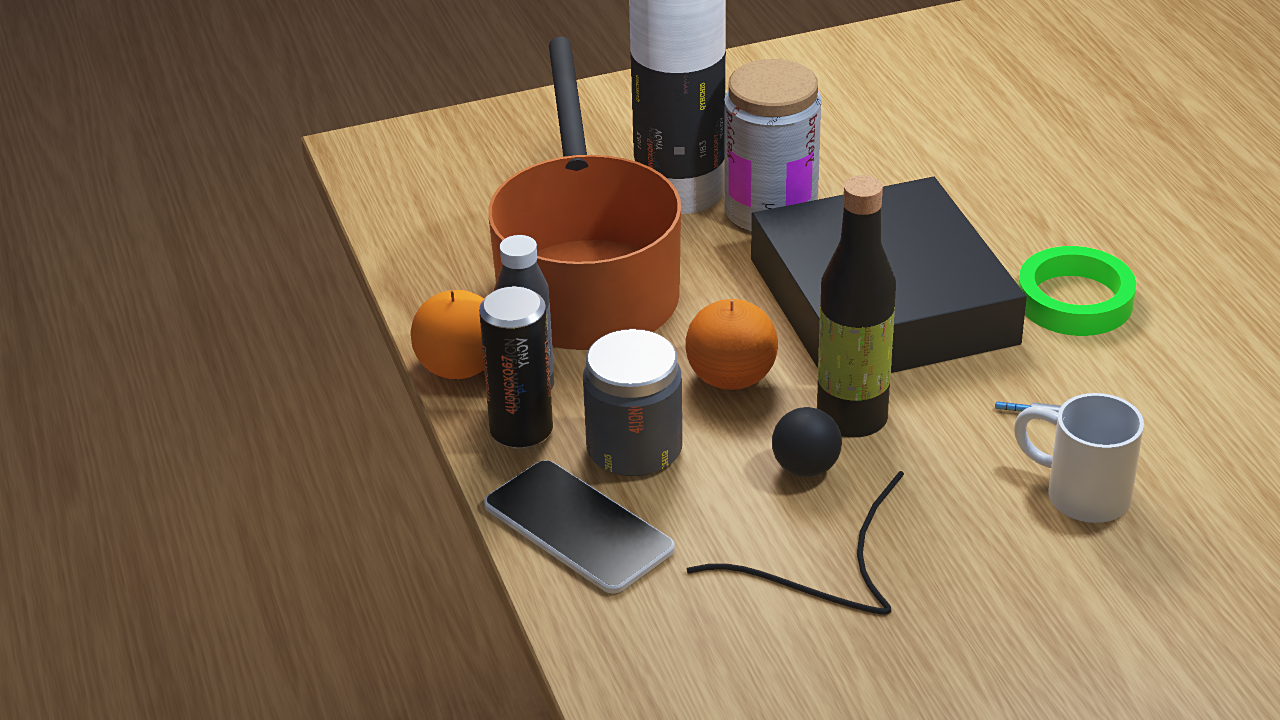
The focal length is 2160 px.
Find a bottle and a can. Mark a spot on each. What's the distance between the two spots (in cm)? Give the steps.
Bottle: at (857, 317), depth ~ 172.0 cm
Can: at (516, 367), depth ~ 173.8 cm
Gap across the image ~ 27.5 cm
Depth gap = 173.8 - 172.0 = 1.8 cm
Distance = sqrt(gap across the image**2 + depth gap**2) = sqrt(27.5**2 + 1.8**2) = 27.6 cm
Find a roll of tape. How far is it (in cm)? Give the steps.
Pixel: (1075, 314)
Edge pixels: (1022, 291), (1135, 291)
Size in the image = 1135 - 1022 = 113 px
True size ~ 9.9 cm
Depth = focal length * true size / size in the image = 2160 * 9.9 / 113 = 189.2 cm
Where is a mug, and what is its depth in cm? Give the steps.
Pixel: (1089, 454)
Edge pixels: (1065, 514), (1083, 394)
Size in the image = sqrt((1083 - 1065)**2 + (514 - 394)**2) = 121 px
True size ~ 9.6 cm
Depth = focal length * true size / size in the image = 2160 * 9.6 / 121 = 171.4 cm
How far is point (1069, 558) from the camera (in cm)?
167.9
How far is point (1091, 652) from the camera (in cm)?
160.0
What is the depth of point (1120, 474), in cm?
168.2
